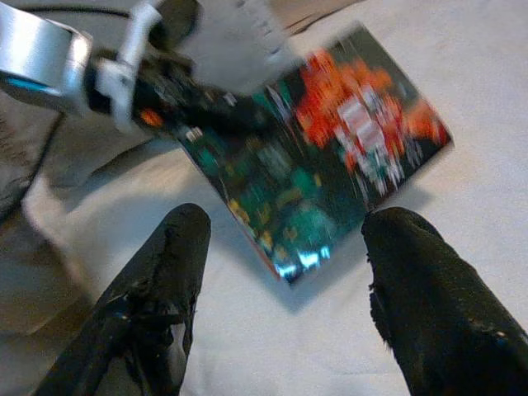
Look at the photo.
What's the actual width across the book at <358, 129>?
13.8 cm.
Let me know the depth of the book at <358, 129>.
29.6 cm.
